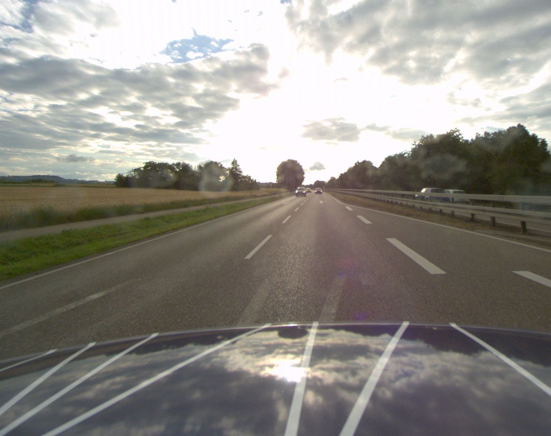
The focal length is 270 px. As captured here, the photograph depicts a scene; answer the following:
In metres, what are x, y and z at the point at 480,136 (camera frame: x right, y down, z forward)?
(43.09, -16.85, 48.51)

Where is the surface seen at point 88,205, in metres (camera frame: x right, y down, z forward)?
(-13.40, -1.10, 22.10)

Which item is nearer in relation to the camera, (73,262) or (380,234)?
(73,262)

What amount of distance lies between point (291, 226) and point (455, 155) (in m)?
33.1

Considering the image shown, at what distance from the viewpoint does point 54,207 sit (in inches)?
781

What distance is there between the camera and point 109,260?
7.51m

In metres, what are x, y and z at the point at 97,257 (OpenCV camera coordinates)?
(-4.48, 0.96, 7.92)

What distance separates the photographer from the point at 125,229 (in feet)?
52.4

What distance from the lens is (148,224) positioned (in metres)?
17.9

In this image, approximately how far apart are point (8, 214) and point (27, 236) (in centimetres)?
324

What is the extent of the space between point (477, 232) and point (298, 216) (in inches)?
351

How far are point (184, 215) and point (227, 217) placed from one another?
7.58 meters

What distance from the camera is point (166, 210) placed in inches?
1077

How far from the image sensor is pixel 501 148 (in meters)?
42.6

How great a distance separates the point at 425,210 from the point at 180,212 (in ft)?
66.4

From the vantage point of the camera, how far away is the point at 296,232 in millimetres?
10074

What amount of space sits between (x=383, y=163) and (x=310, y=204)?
141ft

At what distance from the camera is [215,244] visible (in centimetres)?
879

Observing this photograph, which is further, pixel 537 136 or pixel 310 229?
pixel 537 136

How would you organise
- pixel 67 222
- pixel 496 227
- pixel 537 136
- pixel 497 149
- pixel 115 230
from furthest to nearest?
1. pixel 497 149
2. pixel 537 136
3. pixel 67 222
4. pixel 115 230
5. pixel 496 227

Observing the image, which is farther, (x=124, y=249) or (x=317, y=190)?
(x=317, y=190)

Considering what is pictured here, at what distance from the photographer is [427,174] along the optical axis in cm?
3555

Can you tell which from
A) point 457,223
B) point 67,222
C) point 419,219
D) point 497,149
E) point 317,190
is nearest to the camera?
point 457,223
